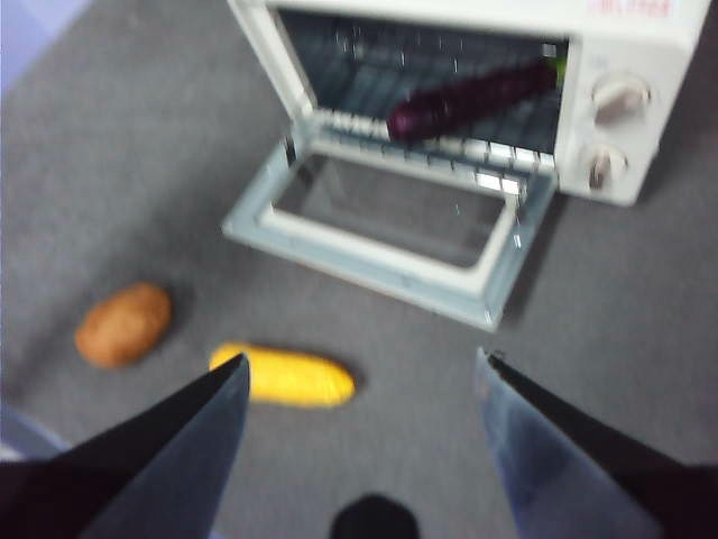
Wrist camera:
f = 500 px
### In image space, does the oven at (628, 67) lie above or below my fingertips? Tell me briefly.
The oven at (628, 67) appears above the fingertips in the photo.

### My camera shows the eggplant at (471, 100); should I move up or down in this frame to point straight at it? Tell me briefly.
In the picture, up.

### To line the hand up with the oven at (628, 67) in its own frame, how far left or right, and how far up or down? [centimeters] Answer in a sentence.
Move the gripper 16.9cm right and 7.4cm up.

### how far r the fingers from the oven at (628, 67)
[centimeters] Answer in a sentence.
The oven at (628, 67) is 30.0cm away.

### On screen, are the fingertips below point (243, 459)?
No.

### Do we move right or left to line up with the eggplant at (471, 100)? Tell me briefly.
Right, no doubt.

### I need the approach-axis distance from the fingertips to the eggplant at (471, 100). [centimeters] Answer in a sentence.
The eggplant at (471, 100) is 33.8cm ahead.

